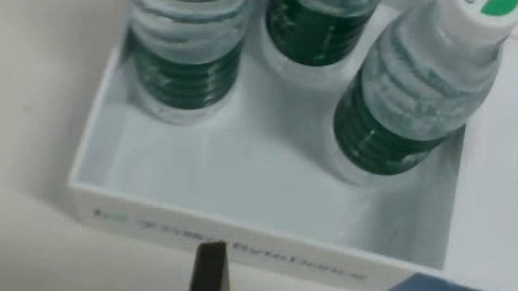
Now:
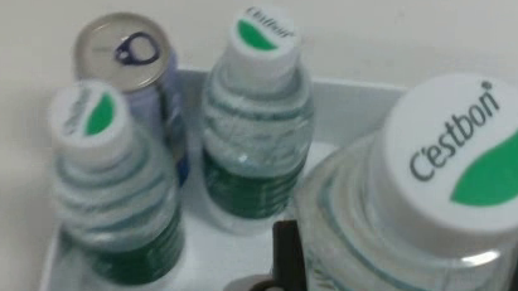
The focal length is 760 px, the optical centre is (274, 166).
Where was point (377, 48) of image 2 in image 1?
out of view
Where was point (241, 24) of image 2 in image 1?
out of view
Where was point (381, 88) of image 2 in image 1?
out of view
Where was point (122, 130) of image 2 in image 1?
out of view
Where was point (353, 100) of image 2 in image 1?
out of view
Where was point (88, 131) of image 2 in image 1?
out of view
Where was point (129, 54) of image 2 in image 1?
out of view
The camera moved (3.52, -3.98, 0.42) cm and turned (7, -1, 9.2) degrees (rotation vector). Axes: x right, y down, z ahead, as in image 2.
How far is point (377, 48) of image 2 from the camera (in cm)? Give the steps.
In image 1: out of view, so can't triangulate
Depth ≈ 56.0 cm
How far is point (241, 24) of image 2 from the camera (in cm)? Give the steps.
In image 1: out of view, so can't triangulate
Depth ≈ 33.0 cm
